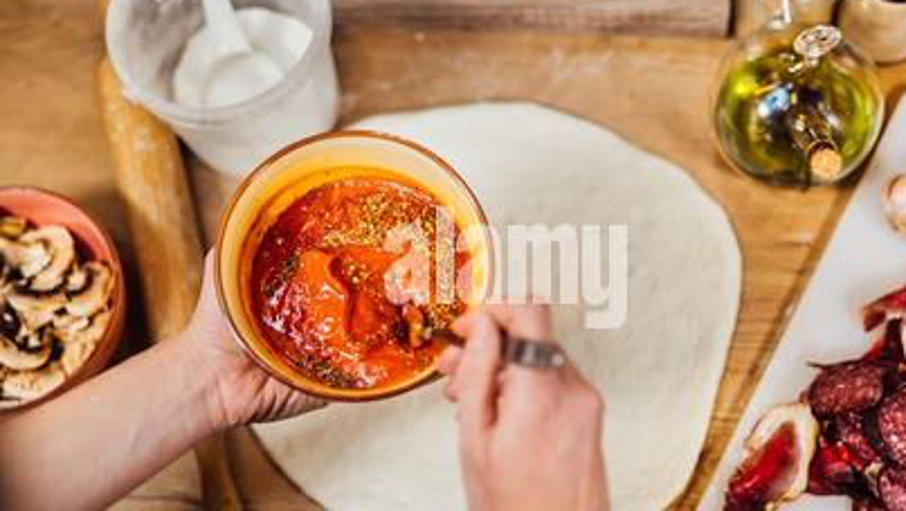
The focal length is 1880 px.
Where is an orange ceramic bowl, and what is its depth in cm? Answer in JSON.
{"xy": [311, 176], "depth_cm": 113.6}
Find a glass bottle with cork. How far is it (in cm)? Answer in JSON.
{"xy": [796, 100], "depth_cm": 123.5}
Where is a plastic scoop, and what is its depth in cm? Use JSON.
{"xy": [230, 46], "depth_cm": 128.3}
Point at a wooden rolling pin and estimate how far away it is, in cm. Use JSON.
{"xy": [165, 253], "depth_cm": 125.5}
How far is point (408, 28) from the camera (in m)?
1.330
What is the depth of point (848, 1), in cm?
126.2
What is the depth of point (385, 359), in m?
1.110
